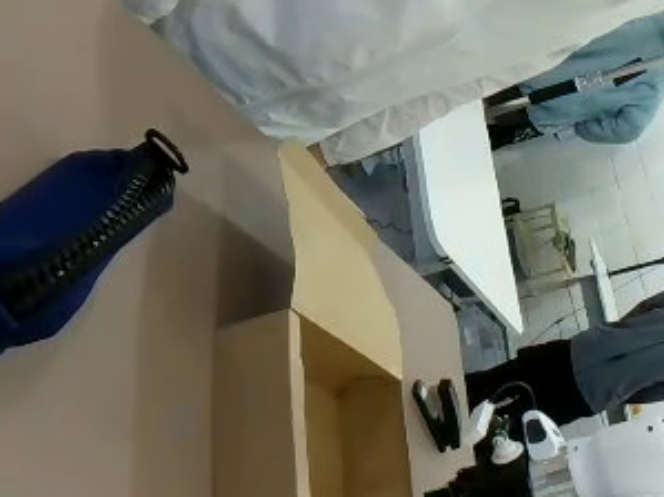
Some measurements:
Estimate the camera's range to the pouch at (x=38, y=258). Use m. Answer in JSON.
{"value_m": 0.44}
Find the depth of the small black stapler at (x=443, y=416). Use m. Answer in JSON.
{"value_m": 1.18}
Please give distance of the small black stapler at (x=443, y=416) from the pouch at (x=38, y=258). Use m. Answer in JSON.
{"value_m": 0.85}
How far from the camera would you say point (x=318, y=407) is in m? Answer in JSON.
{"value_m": 0.88}
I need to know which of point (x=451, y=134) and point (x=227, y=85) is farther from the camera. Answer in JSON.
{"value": "point (x=451, y=134)"}
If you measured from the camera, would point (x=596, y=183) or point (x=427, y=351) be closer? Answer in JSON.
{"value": "point (x=427, y=351)"}
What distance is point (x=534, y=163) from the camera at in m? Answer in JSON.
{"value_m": 5.14}
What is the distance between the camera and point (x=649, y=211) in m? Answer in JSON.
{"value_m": 4.59}
